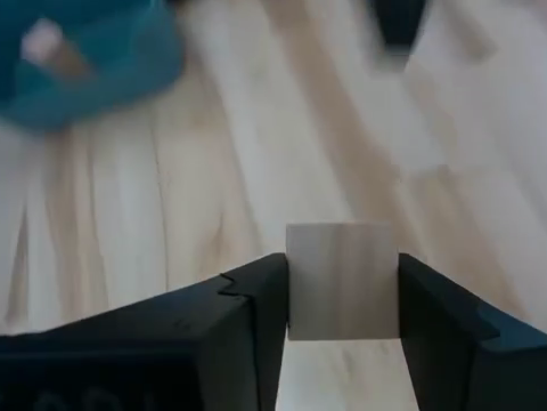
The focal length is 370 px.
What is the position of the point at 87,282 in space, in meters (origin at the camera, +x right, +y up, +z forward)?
(-0.150, -0.062, 0.309)

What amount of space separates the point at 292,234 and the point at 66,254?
0.953 ft

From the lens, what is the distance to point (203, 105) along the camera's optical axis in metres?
0.355

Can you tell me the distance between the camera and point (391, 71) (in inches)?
12.74

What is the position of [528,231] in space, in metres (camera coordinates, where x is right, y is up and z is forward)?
(0.180, -0.018, 0.245)

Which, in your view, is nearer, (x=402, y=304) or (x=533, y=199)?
(x=402, y=304)

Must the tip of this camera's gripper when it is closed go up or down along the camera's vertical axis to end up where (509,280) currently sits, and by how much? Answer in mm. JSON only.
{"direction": "down", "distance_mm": 30}

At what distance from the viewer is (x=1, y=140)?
0.393 meters

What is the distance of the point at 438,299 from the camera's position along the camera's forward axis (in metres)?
0.072

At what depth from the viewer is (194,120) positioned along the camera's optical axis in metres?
0.350

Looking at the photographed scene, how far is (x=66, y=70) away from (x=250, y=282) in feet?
1.150

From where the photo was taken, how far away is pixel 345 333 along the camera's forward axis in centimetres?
9.3

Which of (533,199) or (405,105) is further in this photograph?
(405,105)

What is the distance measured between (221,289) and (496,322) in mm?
52

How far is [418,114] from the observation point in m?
0.300

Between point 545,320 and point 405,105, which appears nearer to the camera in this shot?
point 545,320

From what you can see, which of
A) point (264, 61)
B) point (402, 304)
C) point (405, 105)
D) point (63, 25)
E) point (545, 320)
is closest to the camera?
point (402, 304)

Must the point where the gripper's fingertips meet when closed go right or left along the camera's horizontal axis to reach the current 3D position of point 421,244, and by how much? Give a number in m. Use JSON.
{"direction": "right", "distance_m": 0.088}

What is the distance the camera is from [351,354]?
0.242 m

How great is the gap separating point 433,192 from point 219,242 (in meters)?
0.171

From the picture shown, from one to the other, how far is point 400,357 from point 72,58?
36.9 centimetres

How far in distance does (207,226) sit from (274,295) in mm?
225

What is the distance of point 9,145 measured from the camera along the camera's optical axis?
0.388m

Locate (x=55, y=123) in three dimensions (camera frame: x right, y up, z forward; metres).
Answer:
(-0.207, 0.077, 0.367)

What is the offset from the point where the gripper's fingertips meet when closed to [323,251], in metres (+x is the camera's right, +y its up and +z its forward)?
(-0.006, 0.008, -0.013)

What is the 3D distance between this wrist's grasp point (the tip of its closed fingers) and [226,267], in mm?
189

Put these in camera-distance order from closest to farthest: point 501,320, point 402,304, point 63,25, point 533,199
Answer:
point 501,320 < point 402,304 < point 533,199 < point 63,25
